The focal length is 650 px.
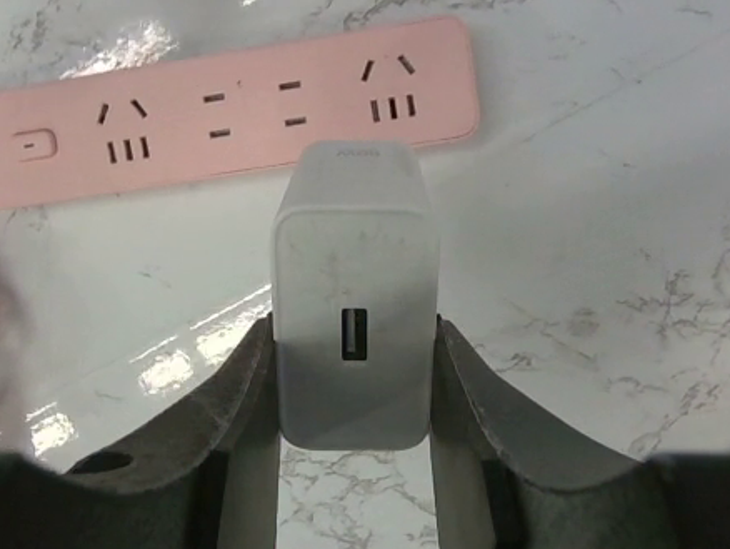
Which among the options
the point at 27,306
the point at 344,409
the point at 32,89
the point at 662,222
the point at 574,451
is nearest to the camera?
the point at 574,451

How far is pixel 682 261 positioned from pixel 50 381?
280mm

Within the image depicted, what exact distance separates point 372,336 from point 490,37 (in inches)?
6.54

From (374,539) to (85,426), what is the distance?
0.14 m

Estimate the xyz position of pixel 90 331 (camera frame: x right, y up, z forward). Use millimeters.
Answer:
(-121, -25, 289)

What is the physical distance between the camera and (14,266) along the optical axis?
0.927 feet

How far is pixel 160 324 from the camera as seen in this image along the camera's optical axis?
286 mm

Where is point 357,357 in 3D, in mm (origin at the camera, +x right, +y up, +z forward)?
(-1, -16, 129)

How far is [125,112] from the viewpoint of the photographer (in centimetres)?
23.5

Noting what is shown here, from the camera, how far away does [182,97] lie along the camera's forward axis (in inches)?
9.17

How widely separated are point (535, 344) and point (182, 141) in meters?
0.17

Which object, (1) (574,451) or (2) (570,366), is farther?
(2) (570,366)

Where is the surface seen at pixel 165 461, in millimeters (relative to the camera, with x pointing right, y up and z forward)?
(-23, -22, 77)

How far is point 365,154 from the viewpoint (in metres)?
0.15

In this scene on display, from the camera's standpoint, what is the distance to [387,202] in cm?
11.8

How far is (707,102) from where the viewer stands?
0.25 m

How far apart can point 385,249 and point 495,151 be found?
15.5 cm

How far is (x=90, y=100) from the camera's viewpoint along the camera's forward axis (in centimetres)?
23.5

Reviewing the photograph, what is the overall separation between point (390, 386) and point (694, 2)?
20.5cm

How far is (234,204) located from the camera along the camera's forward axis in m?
0.27

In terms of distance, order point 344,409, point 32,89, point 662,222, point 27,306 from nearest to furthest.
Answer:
point 344,409
point 32,89
point 662,222
point 27,306

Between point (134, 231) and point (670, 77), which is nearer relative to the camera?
point (670, 77)

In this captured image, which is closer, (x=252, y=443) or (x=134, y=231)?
(x=252, y=443)
